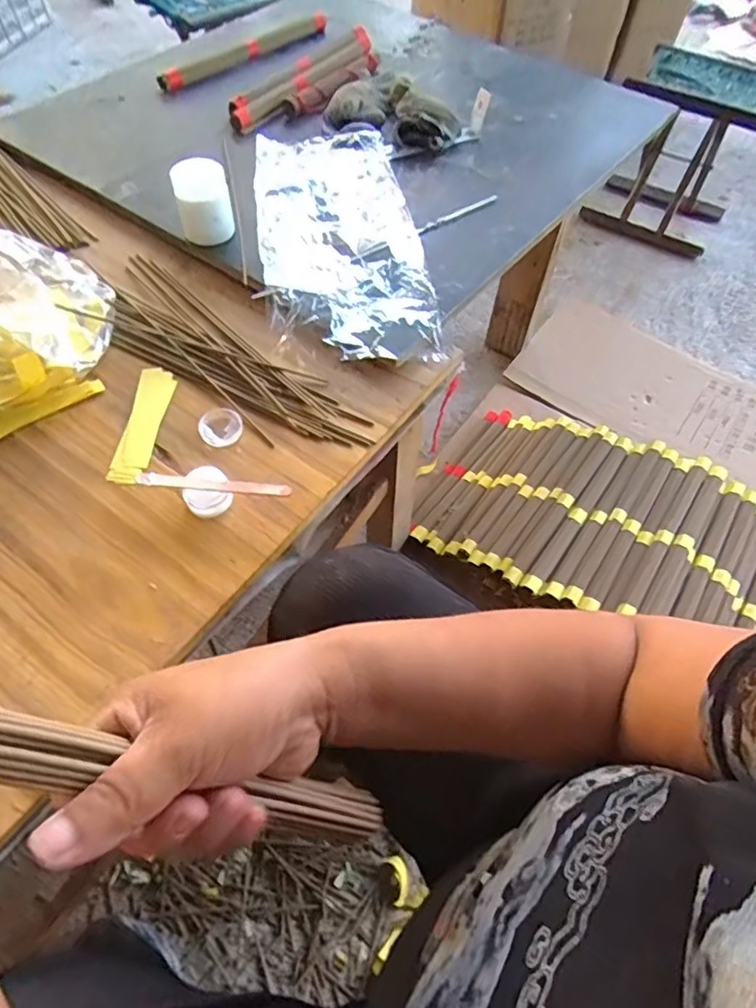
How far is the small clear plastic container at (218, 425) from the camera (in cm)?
52.4
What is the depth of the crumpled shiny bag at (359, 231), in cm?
64.9
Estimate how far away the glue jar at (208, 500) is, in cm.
47.6
